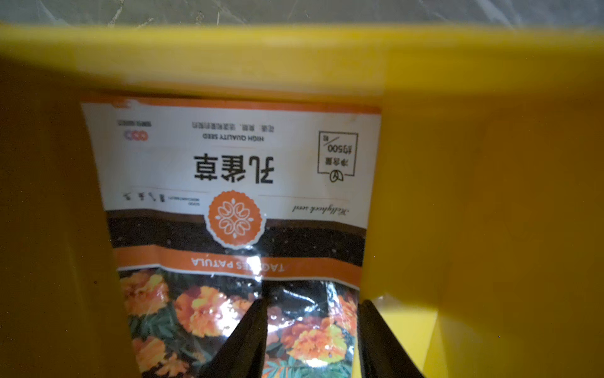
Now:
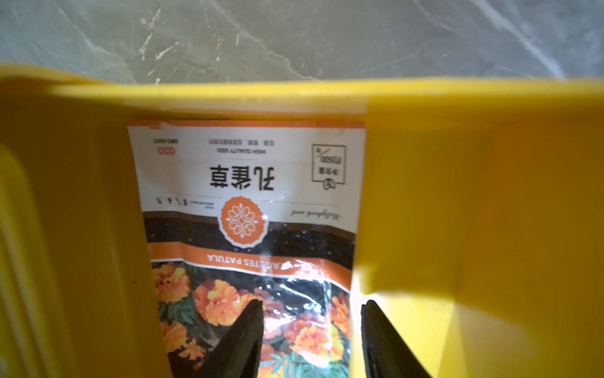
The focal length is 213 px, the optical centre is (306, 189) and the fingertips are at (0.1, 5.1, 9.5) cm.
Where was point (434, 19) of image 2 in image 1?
[426, 6]
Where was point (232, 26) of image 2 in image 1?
[212, 4]
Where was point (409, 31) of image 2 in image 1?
[401, 18]
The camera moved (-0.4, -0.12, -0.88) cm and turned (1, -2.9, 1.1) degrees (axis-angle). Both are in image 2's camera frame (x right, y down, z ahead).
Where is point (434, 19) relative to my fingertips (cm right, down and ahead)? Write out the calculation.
Match in image 1: (426, 6)
Lens distortion: small
With the camera's turn undone = (426, 6) rotated by (-1, 2.9, -1.1) degrees = (435, 5)
Disparity in y = 5 − 19 = -14 px
Pixels from centre = 5 − 189 = -184 px
Depth = (focal length × move down − pixels from centre × move ahead) ÷ disparity = (213 × (-0.12) − (-184) × (-0.88)) ÷ (-14) = (-25.56 − 161.92) ÷ (-14) = -187.48 ÷ (-14) = 13.4 cm
Right of the camera ≈ 8.1 cm
Down from the camera ≈ -10.1 cm
Offset = (right, down, depth) − fingertips = (8.1, -10.1, 13.4) − (0.1, 5.1, 9.5) = (8.0, -15.2, 3.9) cm
Between the fingers? no
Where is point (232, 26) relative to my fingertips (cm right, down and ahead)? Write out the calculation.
Match in image 1: (212, 4)
Lens distortion: small
With the camera's turn undone = (212, 4) rotated by (-1, 2.9, -1.1) degrees = (223, 16)
Disparity in y = 16 − 26 = -10 px
Pixels from centre = 16 − 189 = -173 px
Depth = (focal length × move down − pixels from centre × move ahead) ÷ disparity = (213 × (-0.12) − (-173) × (-0.88)) ÷ (-10) = (-25.56 − 152.24) ÷ (-10) = -177.8 ÷ (-10) = 17.8 cm
Right of the camera ≈ -6.3 cm
Down from the camera ≈ -12.8 cm
Offset = (right, down, depth) − fingertips = (-6.3, -12.8, 17.8) − (0.1, 5.1, 9.5) = (-6.4, -17.9, 8.3) cm
Between the fingers? no
